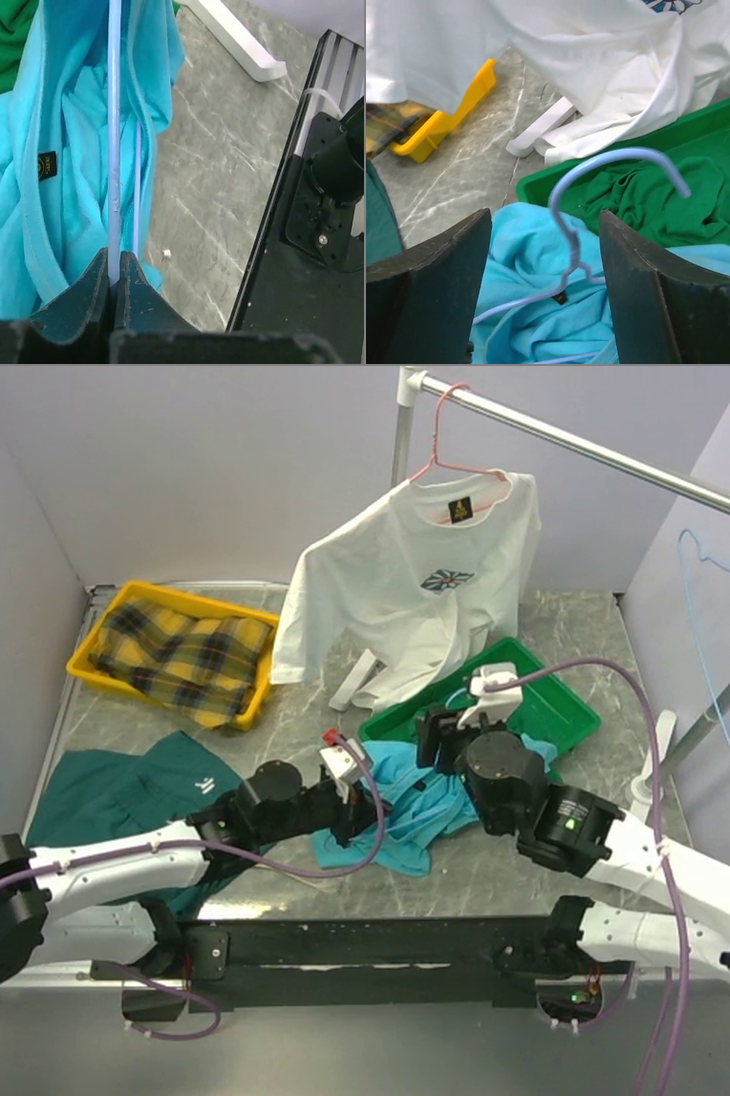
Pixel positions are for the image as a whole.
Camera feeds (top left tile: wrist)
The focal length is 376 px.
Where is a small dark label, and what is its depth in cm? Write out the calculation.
Position in the image: (47, 164)
Endpoints: (46, 152), (47, 178)
Apparent size = sqrt((47 - 46)^2 + (178 - 152)^2) = 26 px
True size ≈ 1.5 cm
Distance from the camera = focal length * true size / apparent size = 376 * 1.5 / 26 = 21.7 cm
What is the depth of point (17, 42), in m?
0.281
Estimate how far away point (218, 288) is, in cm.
32.9
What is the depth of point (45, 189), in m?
0.214
